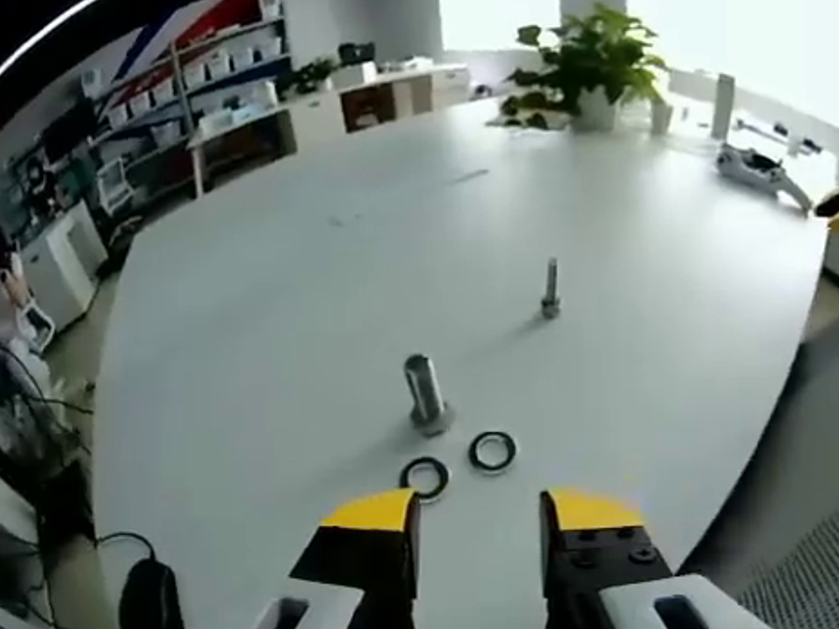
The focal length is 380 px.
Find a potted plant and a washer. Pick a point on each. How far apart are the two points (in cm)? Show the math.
Potted plant: pixel (599, 62), depth ≈ 72.8 cm
Washer: pixel (503, 438), depth ≈ 26.8 cm
Difference across the image ≈ 76.1 cm
Depth difference = 72.8 − 26.8 = 46.0 cm
Total distance = √(difference across the image² + depth difference²) = √(76.1² + 46.0²) = 88.9 cm
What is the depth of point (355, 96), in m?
3.221
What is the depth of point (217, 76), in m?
3.296
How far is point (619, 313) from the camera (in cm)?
35.9
